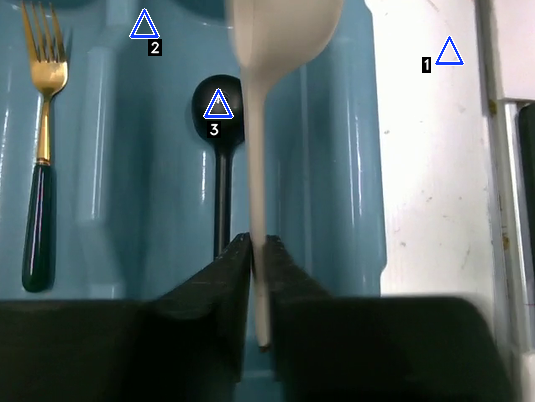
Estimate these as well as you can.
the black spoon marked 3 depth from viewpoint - 21.3 centimeters
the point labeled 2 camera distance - 20.5 centimeters
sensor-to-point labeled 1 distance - 27.8 centimeters
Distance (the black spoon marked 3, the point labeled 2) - 6.6 centimeters
